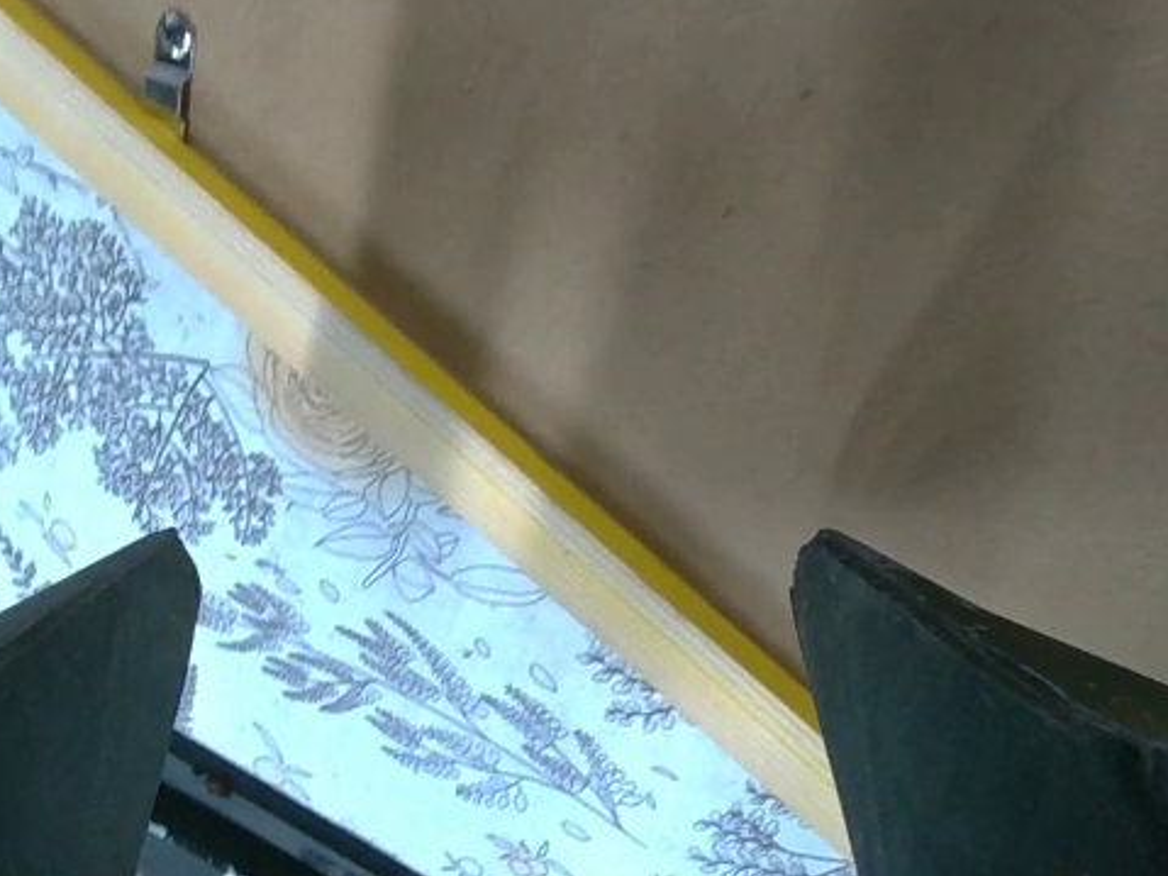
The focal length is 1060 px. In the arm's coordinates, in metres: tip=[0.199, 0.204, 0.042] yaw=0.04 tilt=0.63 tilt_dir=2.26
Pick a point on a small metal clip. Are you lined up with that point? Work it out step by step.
Small metal clip: pixel (167, 81)
Spot straight below the gripper: (567, 468)
Offset right in the image ≈ -0.071 m
Offset up in the image ≈ 0.060 m
Image right, in the arm's axes = (cos(yaw), sin(yaw)) = (cos(0.04), sin(0.04)) = (0.999, 0.040)
Image up, in the arm's axes = (-sin(yaw), cos(yaw)) = (-0.040, 0.999)
Move = offset right * image right + offset up * image up = -0.071 * (0.999, 0.040) + 0.060 * (-0.040, 0.999) = (-0.073, 0.057) m
Target = tip + move = (0.199, 0.204) + (-0.073, 0.057) = (0.126, 0.261) m
Distance to move = sqrt((-0.073)^2 + 0.057^2) = 0.093 m
Lined up (within 0.02 m)? 0.093 >= 0.02, so no
